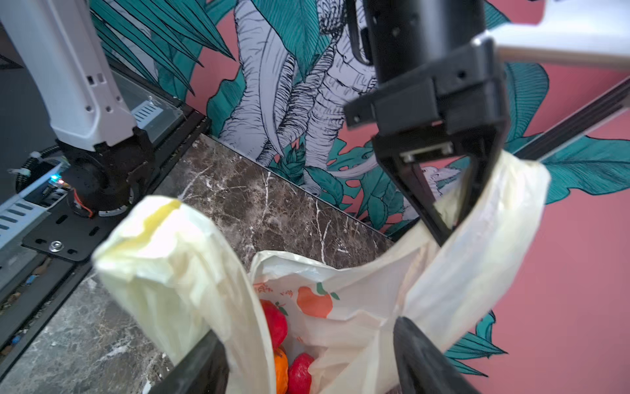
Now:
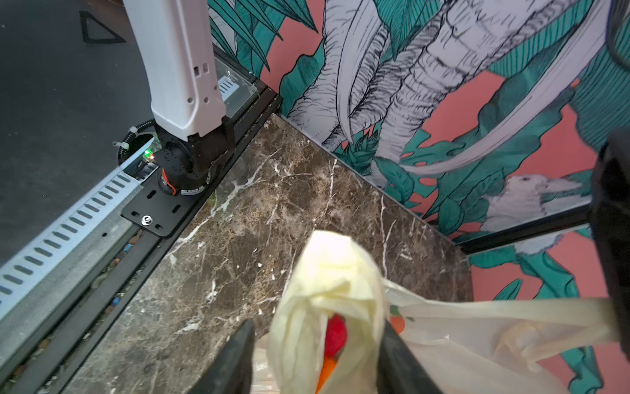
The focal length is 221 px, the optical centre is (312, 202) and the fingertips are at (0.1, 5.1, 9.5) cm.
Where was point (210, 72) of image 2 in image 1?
[108, 83]
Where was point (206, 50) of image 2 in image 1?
[98, 60]
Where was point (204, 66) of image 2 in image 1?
[99, 76]
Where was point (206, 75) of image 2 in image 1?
[104, 84]
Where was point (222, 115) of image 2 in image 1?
[132, 125]
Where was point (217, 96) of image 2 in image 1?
[122, 107]
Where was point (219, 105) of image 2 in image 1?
[126, 115]
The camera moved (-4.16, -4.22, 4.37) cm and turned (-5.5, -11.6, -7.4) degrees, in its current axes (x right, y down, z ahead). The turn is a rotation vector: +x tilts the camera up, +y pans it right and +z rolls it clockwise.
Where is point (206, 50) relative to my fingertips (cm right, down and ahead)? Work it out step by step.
Match in image 1: (98, 60)
Lens distortion: small, but non-square pixels can throw off triangulation
Depth ≈ 21.3 cm
Right of the camera ≈ -10.2 cm
Down from the camera ≈ -13.7 cm
From the fingertips = (right, down, depth) - fingertips = (-10.2, -13.7, 21.3) - (0.1, 5.1, 9.5) = (-10.3, -18.8, 11.8) cm
Between the fingers? no
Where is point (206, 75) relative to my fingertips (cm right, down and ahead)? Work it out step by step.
Match in image 1: (104, 84)
Lens distortion: small, but non-square pixels can throw off triangulation
Depth ≈ 22.3 cm
Right of the camera ≈ -10.7 cm
Down from the camera ≈ -12.0 cm
From the fingertips = (right, down, depth) - fingertips = (-10.7, -12.0, 22.3) - (0.1, 5.1, 9.5) = (-10.8, -17.1, 12.8) cm
Between the fingers? no
